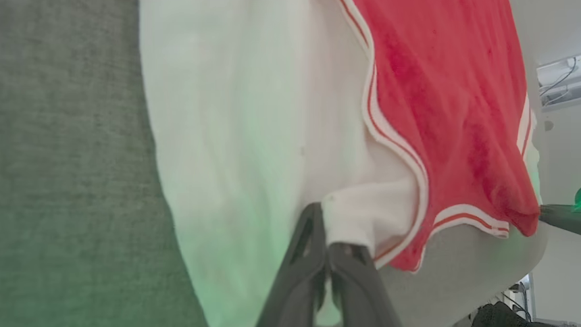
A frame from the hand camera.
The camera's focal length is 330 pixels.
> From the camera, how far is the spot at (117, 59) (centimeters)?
9.8 centimeters
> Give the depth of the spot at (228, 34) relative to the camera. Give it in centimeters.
10.2 centimeters
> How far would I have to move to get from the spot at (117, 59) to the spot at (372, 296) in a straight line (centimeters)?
9.1 centimeters
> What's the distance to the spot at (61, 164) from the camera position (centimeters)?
9.1 centimeters
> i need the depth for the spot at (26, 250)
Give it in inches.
3.4 inches
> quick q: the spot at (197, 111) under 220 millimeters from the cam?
yes
